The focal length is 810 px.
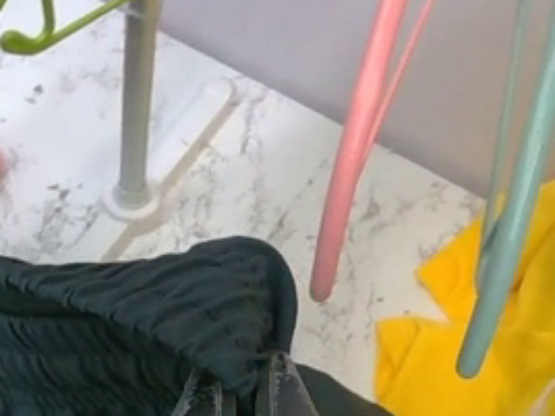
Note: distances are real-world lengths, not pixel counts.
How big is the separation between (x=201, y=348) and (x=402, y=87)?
2.379 feet

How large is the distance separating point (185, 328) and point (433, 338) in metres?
0.582

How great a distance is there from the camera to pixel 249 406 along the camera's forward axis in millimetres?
111

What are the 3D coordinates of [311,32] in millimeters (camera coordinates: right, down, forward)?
(35, -179, 842)

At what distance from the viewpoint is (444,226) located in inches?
32.59

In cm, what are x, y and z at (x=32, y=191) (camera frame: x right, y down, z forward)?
(-23.9, -1.6, 78.5)

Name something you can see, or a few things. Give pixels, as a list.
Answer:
- hanger [539, 90]

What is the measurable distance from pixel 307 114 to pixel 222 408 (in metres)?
0.797

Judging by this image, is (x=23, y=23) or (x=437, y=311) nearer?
(x=437, y=311)

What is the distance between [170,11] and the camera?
0.924 metres

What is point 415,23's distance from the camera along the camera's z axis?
768 mm

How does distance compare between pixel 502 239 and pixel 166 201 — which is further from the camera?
pixel 166 201

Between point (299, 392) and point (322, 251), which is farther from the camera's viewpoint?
point (322, 251)

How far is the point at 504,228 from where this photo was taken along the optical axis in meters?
0.293

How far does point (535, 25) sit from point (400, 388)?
332mm

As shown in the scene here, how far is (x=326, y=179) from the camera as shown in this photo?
845mm

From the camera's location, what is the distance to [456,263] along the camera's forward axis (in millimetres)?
790

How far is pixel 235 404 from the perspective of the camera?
11.2cm
